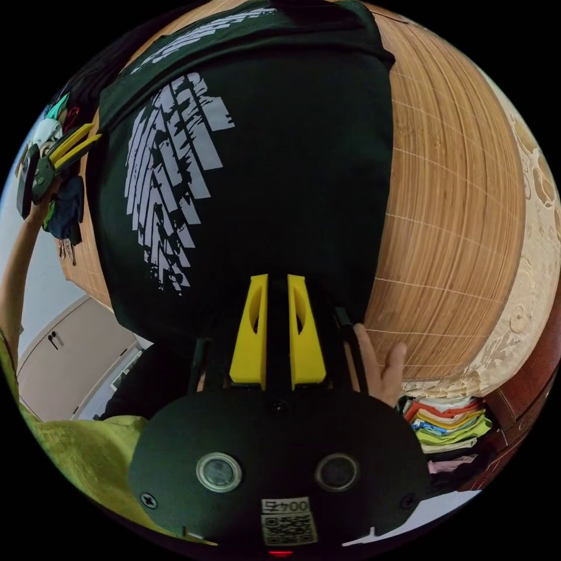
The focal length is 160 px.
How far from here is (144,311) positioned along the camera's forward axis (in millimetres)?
260

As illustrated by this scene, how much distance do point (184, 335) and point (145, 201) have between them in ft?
0.727

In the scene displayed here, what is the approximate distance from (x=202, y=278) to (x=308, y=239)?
5.28 inches

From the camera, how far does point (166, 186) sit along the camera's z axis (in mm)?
144

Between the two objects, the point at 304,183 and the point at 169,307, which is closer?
the point at 304,183

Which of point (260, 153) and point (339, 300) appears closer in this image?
point (260, 153)

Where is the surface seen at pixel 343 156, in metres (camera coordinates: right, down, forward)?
(0.052, -0.107, 0.106)

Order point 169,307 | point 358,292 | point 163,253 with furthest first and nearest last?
point 169,307 → point 163,253 → point 358,292

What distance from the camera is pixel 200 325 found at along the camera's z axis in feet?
0.743

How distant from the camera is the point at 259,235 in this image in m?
0.152

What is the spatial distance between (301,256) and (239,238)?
6.4 centimetres

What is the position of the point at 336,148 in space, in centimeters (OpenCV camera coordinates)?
(4.7, -11.4, 10.3)

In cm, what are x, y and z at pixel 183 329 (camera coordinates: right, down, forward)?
(-16.7, 7.7, 24.3)

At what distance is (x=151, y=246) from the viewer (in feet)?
0.615

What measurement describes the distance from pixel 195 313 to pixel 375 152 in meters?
0.284

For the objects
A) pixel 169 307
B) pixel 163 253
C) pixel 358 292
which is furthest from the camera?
pixel 169 307

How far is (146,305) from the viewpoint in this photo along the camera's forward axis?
249 mm

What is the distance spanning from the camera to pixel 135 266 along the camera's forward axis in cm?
21.5

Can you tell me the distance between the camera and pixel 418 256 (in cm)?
13.0

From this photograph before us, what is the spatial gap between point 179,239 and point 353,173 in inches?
7.78

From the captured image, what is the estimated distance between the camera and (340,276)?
5.96 inches

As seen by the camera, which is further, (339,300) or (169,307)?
(169,307)

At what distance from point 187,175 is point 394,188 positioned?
207 millimetres
